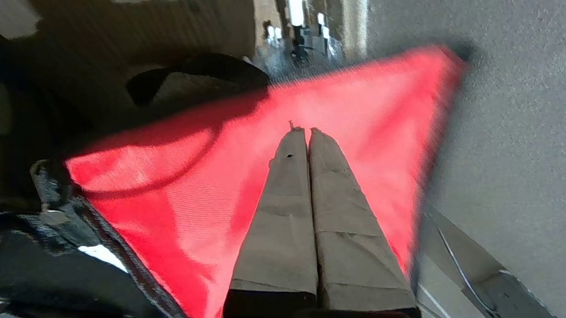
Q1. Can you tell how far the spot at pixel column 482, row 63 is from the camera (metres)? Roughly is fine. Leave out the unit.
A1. 0.26

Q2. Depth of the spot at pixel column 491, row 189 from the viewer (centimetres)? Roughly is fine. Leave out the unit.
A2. 34

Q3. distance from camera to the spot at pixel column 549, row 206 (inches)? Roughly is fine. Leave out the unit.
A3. 11

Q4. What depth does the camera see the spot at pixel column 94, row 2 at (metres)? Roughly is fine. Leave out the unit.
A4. 0.27

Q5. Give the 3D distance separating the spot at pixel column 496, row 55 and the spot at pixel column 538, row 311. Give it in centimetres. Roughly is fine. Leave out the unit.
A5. 31

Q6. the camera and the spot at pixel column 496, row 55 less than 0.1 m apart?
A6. No

